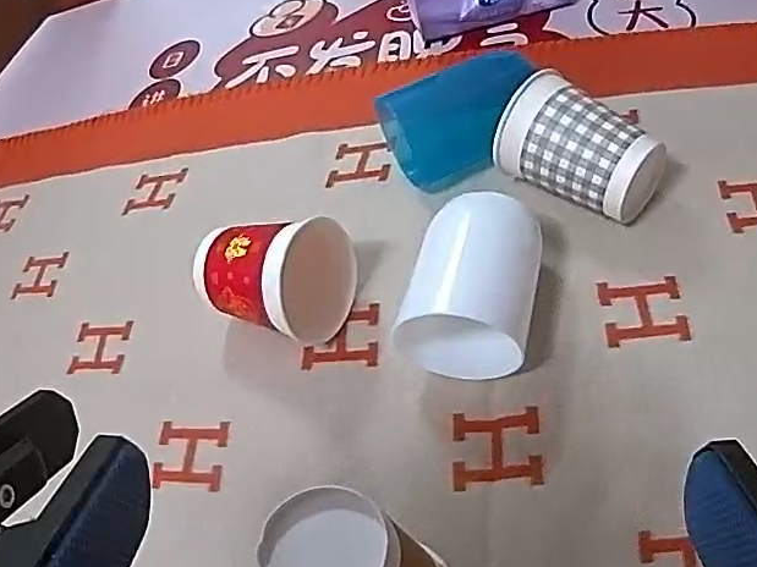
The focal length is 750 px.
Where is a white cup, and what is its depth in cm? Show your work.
Pixel: (466, 287)
Edge pixels: (454, 379), (484, 190)
Span in the image = sqrt((484 - 454)**2 + (379 - 190)**2) = 191 px
Real span ~ 10.5 cm
Distance from the camera = focal length * real span / span in the image = 750 * 10.5 / 191 = 41.2 cm
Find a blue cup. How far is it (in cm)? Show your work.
Pixel: (440, 125)
Edge pixels: (445, 67), (489, 168)
Span in the image = sqrt((489 - 445)**2 + (168 - 67)**2) = 110 px
Real span ~ 7.4 cm
Distance from the camera = focal length * real span / span in the image = 750 * 7.4 / 110 = 50.5 cm
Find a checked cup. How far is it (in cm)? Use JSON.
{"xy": [579, 146], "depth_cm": 42.8}
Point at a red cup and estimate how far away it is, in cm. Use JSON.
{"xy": [278, 274], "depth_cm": 40.0}
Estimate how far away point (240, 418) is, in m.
0.424
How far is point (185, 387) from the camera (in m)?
0.447
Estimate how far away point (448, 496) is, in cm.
36.6
